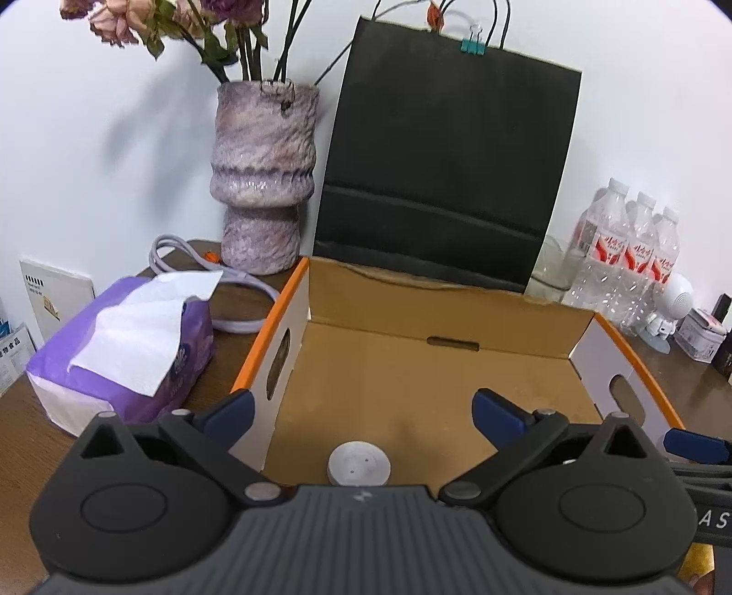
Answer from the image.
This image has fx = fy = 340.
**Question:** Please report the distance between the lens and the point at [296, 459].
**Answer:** Roughly 21.5 centimeters.

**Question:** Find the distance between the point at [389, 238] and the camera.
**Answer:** Somewhere near 38.2 centimeters.

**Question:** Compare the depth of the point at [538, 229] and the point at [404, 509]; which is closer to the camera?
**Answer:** The point at [404, 509], by the look of it.

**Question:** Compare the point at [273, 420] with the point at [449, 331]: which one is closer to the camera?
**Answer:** The point at [273, 420] is closest.

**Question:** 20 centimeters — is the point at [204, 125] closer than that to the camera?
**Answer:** No

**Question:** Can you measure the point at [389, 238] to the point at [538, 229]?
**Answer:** They're about 17.3 centimeters apart.

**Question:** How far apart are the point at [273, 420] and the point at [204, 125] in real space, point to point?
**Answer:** That's roughly 46.6 centimeters.

